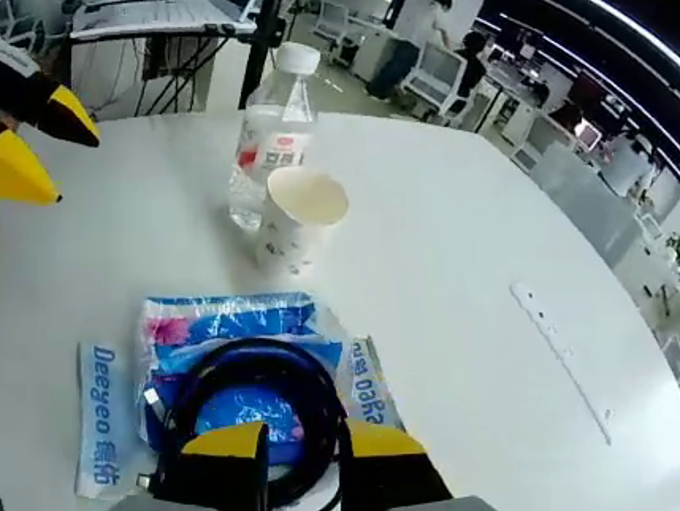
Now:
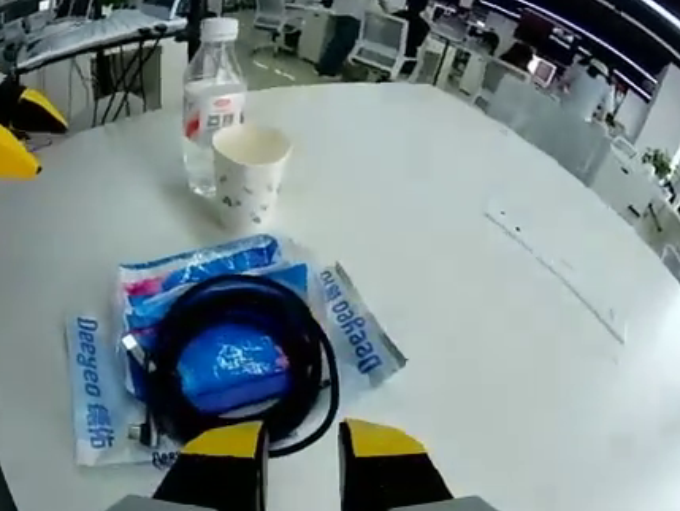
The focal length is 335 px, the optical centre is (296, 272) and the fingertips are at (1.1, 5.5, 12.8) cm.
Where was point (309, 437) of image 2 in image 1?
out of view
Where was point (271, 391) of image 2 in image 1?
[284, 458]
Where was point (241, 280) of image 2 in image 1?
[273, 344]
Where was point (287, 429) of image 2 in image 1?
[296, 494]
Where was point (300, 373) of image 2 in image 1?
[314, 445]
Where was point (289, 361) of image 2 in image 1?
[304, 431]
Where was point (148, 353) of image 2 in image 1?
[169, 409]
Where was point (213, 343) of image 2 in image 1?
[234, 403]
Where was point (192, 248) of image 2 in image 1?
[226, 292]
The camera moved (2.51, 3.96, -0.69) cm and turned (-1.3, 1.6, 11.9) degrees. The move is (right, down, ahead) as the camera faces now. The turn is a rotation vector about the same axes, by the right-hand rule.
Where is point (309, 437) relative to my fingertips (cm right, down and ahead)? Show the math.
Same point in image 1: out of view, so can't triangulate
Depth ≈ 16.0 cm
Right of the camera ≈ 0.7 cm
Down from the camera ≈ 8.6 cm
Offset = (right, down, depth) − fingertips = (0.7, 8.6, 16.0) − (1.1, 5.5, 12.8) = (-0.4, 3.1, 3.2) cm
Between the fingers? no
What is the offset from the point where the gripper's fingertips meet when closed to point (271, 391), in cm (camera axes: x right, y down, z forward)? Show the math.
Same point in image 1: (284, 458)
Lens distortion: too large to triangulate
Depth ≈ 19.6 cm
Right of the camera ≈ -1.5 cm
Down from the camera ≈ 7.3 cm
Offset = (right, down, depth) − fingertips = (-1.5, 7.3, 19.6) − (1.1, 5.5, 12.8) = (-2.6, 1.8, 6.8) cm
Between the fingers? no
